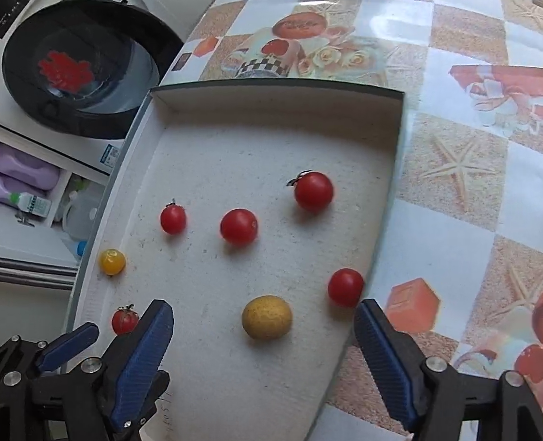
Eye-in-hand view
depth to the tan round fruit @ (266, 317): 14.8 centimetres
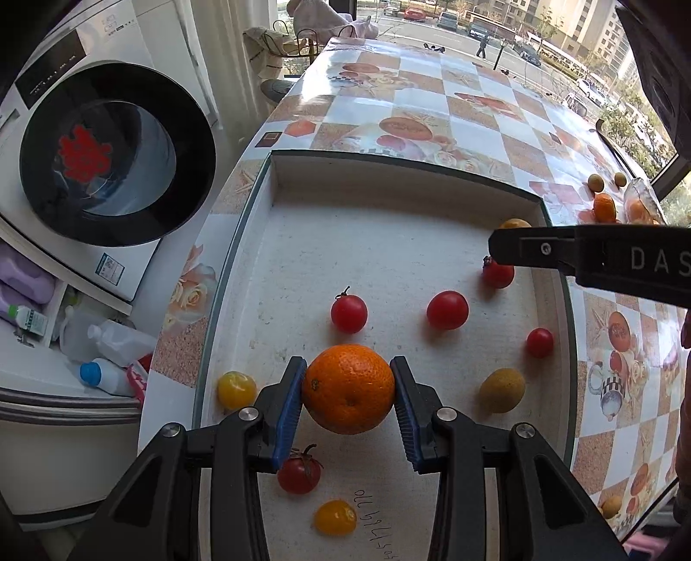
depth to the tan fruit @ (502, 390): 11.8 centimetres
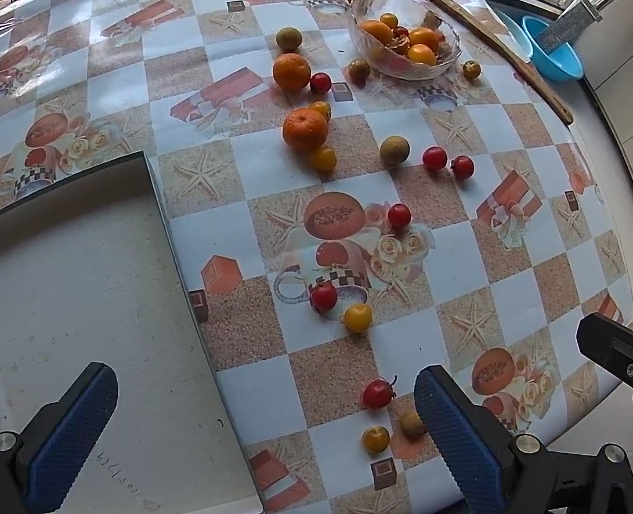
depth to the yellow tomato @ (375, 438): 24.3 centimetres
